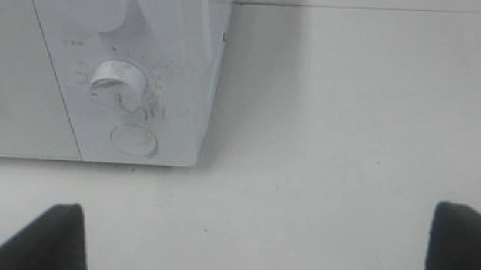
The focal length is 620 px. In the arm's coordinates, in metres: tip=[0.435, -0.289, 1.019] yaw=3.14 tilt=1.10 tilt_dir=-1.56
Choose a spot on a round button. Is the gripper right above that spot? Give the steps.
Round button: pixel (134, 141)
Spot straight below the gripper: below the image
Offset right in the image ≈ -0.089 m
Offset up in the image ≈ 0.229 m
Image right, in the arm's axes = (cos(yaw), sin(yaw)) = (cos(3.14), sin(3.14)) = (-1.000, 0.002)
Image up, in the arm's axes = (-sin(yaw), cos(yaw)) = (-0.002, -1.000)
Move = offset right * image right + offset up * image up = -0.089 * (-1.000, 0.002) + 0.229 * (-0.002, -1.000) = (0.089, -0.229) m
Goal = tip + move = (0.435, -0.289) + (0.089, -0.229) = (0.524, -0.518) m
Distance to move = sqrt(0.089^2 + (-0.229)^2) = 0.246 m
Lined up (within 0.02 m)? 0.246 >= 0.02, so no
